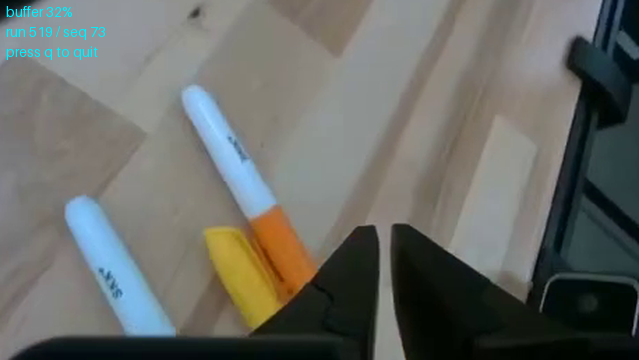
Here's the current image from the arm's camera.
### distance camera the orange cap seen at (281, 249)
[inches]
~6.2 inches

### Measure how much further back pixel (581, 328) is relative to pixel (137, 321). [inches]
~1.9 inches

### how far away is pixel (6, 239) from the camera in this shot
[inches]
~5.3 inches

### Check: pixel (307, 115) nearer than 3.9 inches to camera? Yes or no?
No

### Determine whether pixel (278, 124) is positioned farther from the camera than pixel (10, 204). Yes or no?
Yes

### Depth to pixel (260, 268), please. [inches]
~6.1 inches

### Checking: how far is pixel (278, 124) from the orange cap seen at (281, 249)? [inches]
~2.0 inches

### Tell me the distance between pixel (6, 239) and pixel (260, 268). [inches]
~2.9 inches

